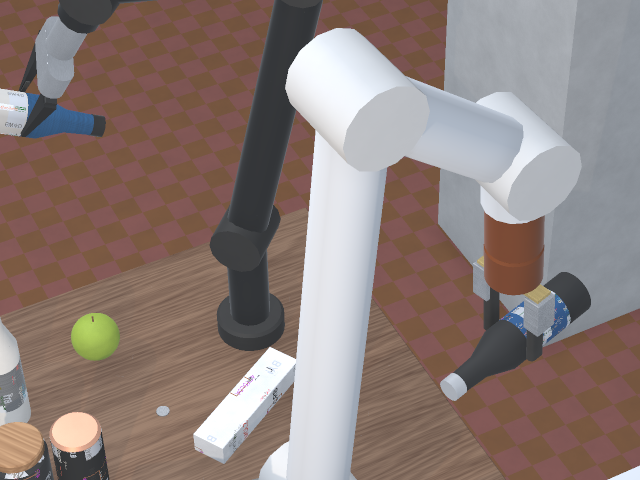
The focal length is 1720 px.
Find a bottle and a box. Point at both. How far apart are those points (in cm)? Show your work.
Bottle: at (54, 123), depth: about 233.6 cm
Box: at (245, 405), depth: about 233.3 cm
Gap in the image plane: about 46.2 cm
Depth gap = 233.6 - 233.3 = 0.3 cm
Straight-line distance = sqrt(gap in the image plane^2 + depth gap^2) = sqrt(46.2^2 + 0.3^2) = 46.2 cm
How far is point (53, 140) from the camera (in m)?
3.978
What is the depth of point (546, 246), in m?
3.300
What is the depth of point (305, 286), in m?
1.900
